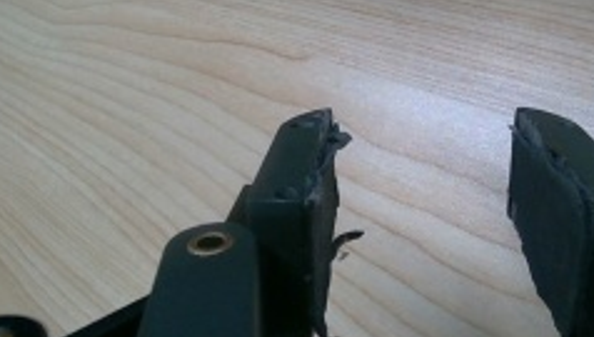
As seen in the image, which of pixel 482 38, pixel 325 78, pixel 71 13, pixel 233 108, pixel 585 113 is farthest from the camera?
pixel 71 13

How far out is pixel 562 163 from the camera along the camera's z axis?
7.5 cm

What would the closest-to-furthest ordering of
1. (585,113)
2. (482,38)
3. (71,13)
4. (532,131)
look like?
1. (532,131)
2. (585,113)
3. (482,38)
4. (71,13)

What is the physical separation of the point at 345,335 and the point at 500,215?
50 millimetres

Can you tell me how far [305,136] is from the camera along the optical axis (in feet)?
0.305

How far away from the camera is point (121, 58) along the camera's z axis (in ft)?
0.792

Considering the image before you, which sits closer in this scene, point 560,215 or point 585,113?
point 560,215

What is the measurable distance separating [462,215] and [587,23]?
5.8 centimetres

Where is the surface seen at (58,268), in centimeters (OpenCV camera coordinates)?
(-8.6, 3.6, 21.9)

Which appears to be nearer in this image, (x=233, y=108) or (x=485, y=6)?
(x=485, y=6)

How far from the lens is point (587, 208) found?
0.216ft

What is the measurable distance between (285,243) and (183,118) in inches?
5.41

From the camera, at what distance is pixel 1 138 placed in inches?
10.95

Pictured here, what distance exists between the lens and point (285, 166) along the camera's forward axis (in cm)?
8.3

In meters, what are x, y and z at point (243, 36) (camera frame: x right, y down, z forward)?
(-0.019, -0.048, 0.200)

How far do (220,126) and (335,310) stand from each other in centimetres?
7.9

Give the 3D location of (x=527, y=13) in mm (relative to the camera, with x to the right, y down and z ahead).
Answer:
(62, -41, 135)

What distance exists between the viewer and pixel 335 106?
0.165 m

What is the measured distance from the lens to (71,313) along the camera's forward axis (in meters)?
0.207

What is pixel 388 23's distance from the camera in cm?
16.2

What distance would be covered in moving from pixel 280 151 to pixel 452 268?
0.206 ft

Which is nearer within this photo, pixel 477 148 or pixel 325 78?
pixel 477 148

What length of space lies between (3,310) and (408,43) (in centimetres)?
18.5
